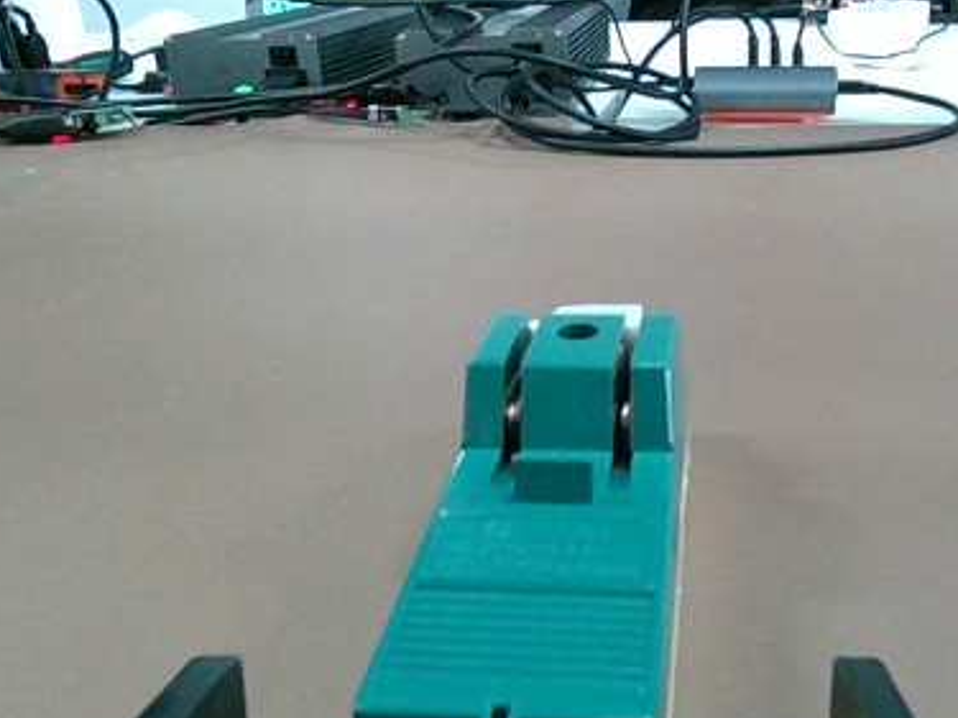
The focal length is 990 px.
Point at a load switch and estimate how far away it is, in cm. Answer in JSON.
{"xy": [540, 622], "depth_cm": 15.1}
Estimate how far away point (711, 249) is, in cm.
40.4
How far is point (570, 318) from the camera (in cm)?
21.6
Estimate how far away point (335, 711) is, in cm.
17.7
